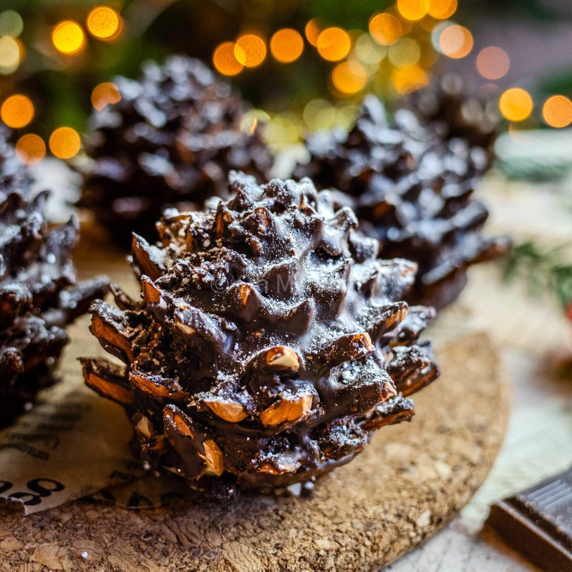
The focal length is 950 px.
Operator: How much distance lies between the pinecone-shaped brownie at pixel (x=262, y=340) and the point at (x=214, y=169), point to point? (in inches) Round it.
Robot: 3 in
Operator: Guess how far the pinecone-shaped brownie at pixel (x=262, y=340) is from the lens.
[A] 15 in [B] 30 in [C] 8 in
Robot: C
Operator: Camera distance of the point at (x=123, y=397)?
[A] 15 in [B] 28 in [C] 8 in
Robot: C
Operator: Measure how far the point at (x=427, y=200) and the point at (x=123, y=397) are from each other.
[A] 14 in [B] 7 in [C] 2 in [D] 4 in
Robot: D
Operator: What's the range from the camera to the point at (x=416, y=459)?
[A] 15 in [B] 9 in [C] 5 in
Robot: B
